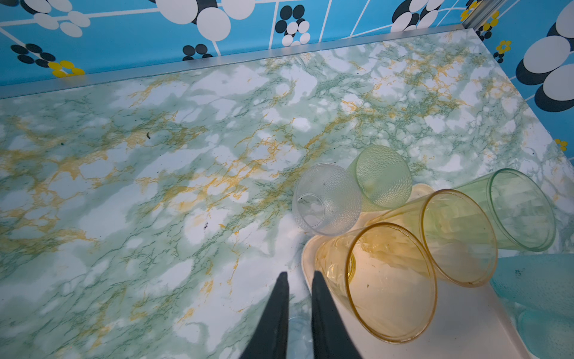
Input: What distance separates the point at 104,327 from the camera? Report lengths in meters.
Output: Maybe 0.228 m.
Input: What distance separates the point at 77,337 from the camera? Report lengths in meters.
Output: Maybe 0.221 m.
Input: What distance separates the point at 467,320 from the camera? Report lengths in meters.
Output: Maybe 0.311 m.
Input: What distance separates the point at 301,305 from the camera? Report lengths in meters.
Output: Maybe 0.274 m.
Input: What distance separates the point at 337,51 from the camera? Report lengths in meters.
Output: Maybe 0.443 m.
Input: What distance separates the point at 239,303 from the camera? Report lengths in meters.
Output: Maybe 0.261 m.
